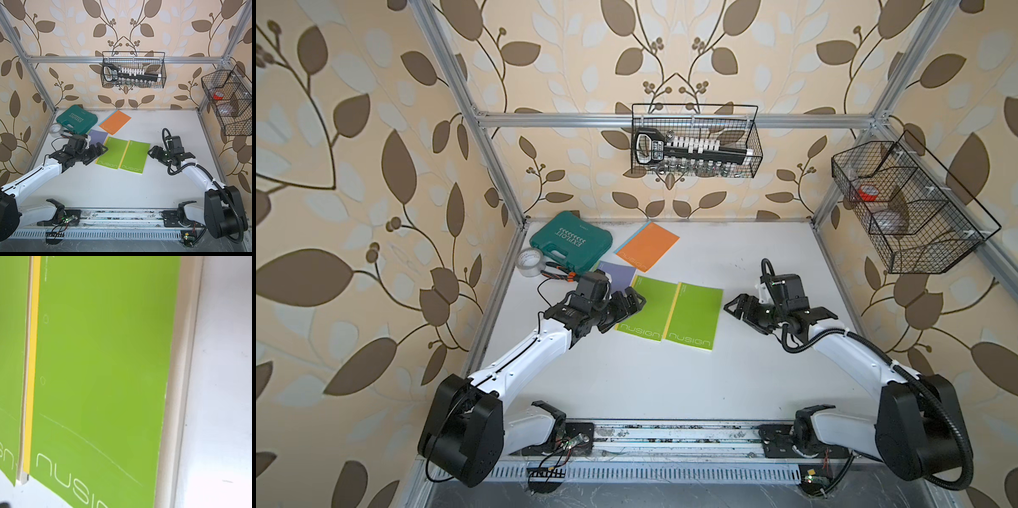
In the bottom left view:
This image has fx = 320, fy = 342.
Euclidean the surface at column 44, row 270–the surface at column 129, row 391: 11.0 cm
distance camera to the surface at column 182, row 507: 19.1 cm
camera depth of the surface at column 64, row 360: 23.5 cm
the surface at column 18, row 296 distance from the surface at column 19, row 383: 6.7 cm
depth of the surface at column 44, row 270: 23.5 cm
camera-to-surface at column 18, row 296 distance: 25.8 cm
the surface at column 129, row 391 depth estimate: 20.2 cm
